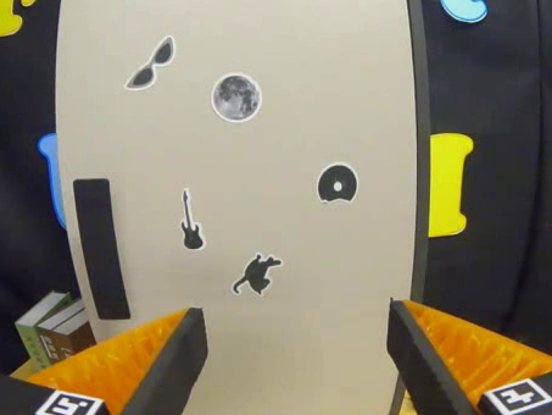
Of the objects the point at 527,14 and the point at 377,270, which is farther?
the point at 527,14

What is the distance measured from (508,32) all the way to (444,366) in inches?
53.74

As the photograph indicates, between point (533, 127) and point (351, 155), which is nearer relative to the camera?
point (351, 155)

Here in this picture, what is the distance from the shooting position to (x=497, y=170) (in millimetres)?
1136

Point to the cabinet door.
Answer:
(245,172)

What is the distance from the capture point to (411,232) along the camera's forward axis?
1.440 ft

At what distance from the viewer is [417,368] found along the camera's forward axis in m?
0.118

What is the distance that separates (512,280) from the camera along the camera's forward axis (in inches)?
48.88

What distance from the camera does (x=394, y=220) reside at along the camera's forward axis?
1.406 ft

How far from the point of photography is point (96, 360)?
0.113 metres

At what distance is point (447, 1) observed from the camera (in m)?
0.983

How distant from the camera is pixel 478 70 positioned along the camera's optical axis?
1.060 m

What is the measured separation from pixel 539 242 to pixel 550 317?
312 millimetres

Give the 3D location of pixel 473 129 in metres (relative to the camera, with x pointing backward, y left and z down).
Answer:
(-1.100, -0.607, -0.253)

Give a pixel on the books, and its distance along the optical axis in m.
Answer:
(56, 326), 0.561 m

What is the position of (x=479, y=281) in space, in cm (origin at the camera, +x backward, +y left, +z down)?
(-122.6, -68.1, 31.6)

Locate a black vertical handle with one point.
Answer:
[100,248]

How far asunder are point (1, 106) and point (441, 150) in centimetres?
126.1

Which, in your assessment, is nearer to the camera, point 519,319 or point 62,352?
point 62,352

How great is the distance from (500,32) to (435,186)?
627mm
